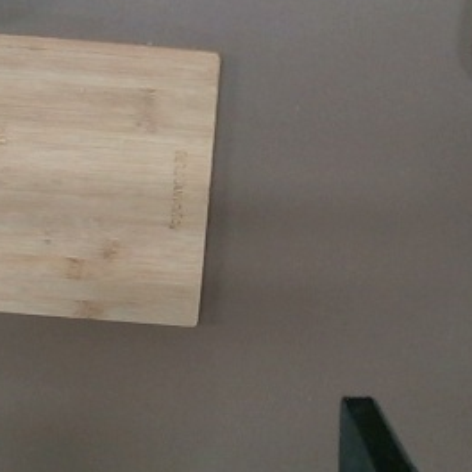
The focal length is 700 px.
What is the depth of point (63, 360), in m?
0.618
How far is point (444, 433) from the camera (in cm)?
62.6
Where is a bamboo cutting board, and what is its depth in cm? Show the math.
Location: (74, 143)
Opposite edges: (6, 310), (27, 39)
Span in pixels = √((27 - 6)² + (310 - 39)²) = 272 px
Real span ≈ 23.3 cm
Depth = focal length · real span / span in pixels = 700 · 23.3 / 272 = 60.0 cm
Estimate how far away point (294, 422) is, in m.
0.626
